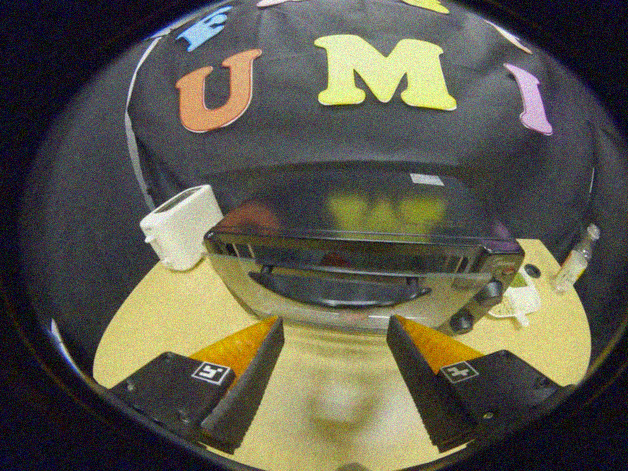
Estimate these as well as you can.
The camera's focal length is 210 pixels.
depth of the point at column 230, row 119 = 47 centimeters
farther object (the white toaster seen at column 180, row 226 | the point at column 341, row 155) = The point at column 341, row 155
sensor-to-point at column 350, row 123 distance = 44 centimeters
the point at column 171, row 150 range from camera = 54 centimeters
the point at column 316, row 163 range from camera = 50 centimeters
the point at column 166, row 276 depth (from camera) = 44 centimeters
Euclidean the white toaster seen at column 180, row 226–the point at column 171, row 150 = 39 centimeters
